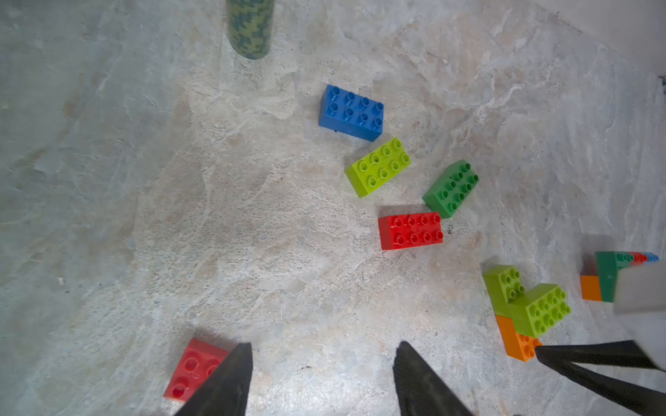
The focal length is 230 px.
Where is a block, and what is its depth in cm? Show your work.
Pixel: (350, 113)
Edges: (320, 103), (382, 124)
Span in pixels = sqrt((382 - 320)^2 + (124 - 103)^2) = 65 px
True span ≈ 6.5 cm
Distance = focal length * true span / span in pixels = 230 * 6.5 / 65 = 23.0 cm
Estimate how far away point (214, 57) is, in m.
0.21
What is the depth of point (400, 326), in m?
0.23
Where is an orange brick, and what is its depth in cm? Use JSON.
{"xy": [519, 344], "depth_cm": 25.4}
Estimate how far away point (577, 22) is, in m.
0.42
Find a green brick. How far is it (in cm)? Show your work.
Pixel: (445, 197)
Edges: (439, 177), (464, 199)
Span in pixels = sqrt((464 - 439)^2 + (199 - 177)^2) = 33 px
True span ≈ 3.5 cm
Distance = focal length * true span / span in pixels = 230 * 3.5 / 33 = 24.4 cm
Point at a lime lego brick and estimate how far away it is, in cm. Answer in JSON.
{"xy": [505, 286], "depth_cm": 25.9}
